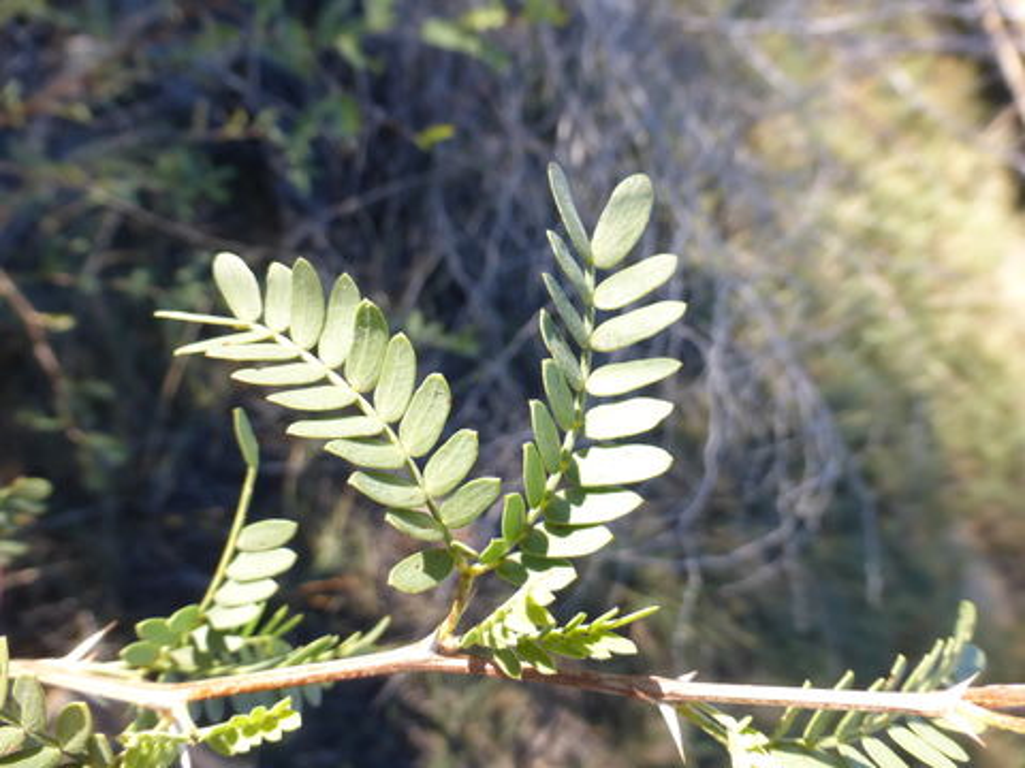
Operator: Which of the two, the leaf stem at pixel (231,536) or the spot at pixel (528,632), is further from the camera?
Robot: The leaf stem at pixel (231,536)
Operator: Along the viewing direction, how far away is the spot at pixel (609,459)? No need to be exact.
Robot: 0.14 m
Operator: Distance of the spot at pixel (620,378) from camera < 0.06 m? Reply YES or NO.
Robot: NO
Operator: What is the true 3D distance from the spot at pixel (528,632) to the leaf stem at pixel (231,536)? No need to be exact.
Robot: 0.03 m
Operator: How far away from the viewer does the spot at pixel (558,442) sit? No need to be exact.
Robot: 0.14 m
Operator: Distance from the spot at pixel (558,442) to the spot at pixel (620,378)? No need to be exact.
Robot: 0.01 m
